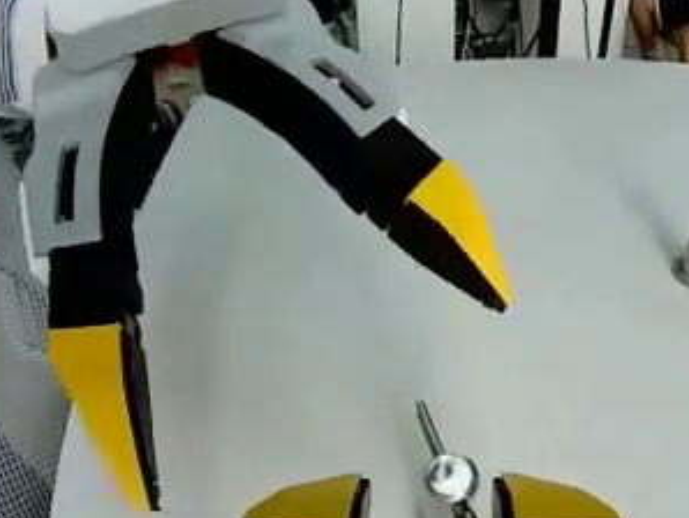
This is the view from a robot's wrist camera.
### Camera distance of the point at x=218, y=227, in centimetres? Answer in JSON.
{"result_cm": 30.7}

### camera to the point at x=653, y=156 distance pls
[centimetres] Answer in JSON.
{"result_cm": 31.7}

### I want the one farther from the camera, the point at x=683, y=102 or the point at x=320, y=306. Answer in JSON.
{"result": "point at x=683, y=102"}

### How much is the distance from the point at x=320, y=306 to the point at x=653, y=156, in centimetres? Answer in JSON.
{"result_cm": 27.9}

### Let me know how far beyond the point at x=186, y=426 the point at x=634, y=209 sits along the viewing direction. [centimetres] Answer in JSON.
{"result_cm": 7.3}

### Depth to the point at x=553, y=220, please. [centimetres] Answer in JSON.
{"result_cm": 27.2}

